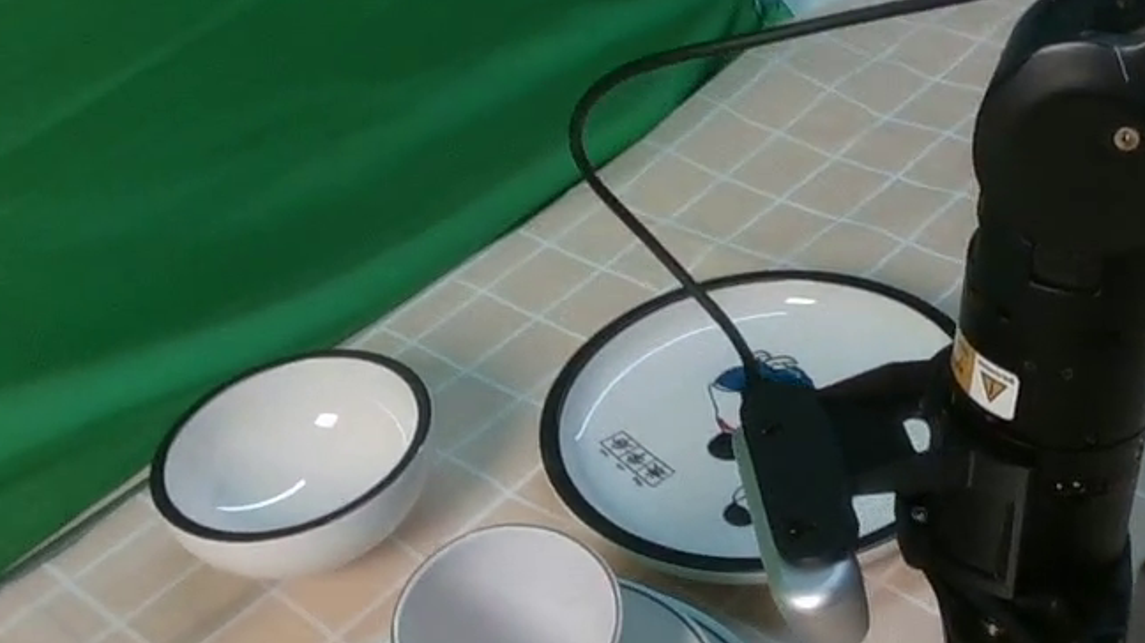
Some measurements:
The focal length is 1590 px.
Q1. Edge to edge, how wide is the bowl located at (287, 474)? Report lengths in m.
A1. I'd put it at 0.107 metres.

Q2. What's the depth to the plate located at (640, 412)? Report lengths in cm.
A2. Maybe 70.5 centimetres.

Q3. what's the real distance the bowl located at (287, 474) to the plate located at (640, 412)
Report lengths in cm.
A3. Just about 15.4 centimetres.

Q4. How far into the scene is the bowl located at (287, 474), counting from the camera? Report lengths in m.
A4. Roughly 0.667 metres.

